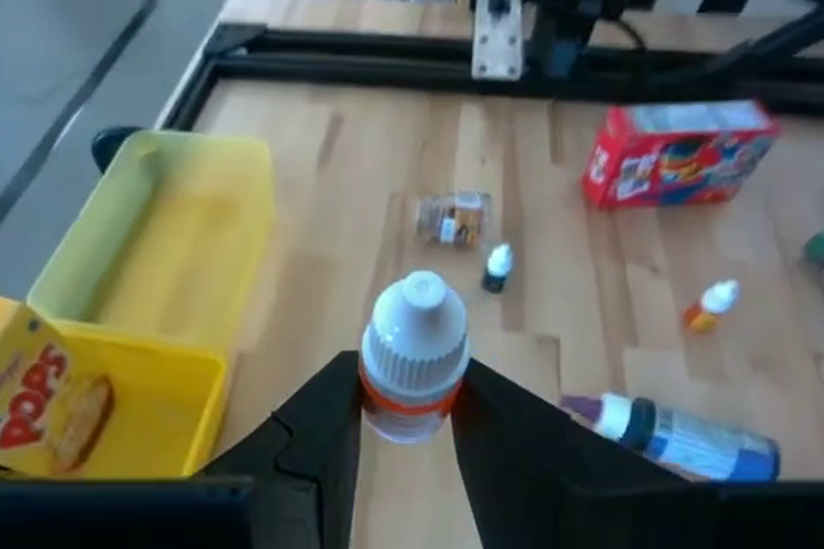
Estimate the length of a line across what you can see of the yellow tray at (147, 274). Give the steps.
True span ≈ 13.8 cm
Edge pixels: (80, 215), (261, 250)
Apparent span = sqrt((261 - 80)^2 + (250 - 215)^2) = 184 px
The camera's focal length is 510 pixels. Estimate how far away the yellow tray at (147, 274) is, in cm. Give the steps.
Depth = focal length * true span / apparent span = 510 * 13.8 / 184 = 38.2 cm
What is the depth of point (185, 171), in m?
0.45
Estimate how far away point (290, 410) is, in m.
0.08
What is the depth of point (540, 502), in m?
0.06
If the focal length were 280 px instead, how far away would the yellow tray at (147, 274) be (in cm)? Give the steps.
Depth = focal length * true span / apparent span = 280 * 13.8 / 184 = 21.0 cm
